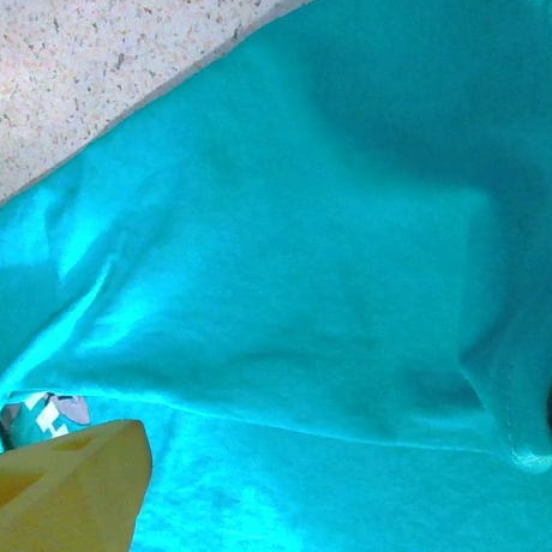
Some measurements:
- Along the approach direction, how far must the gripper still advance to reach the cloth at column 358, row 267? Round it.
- 7 centimetres
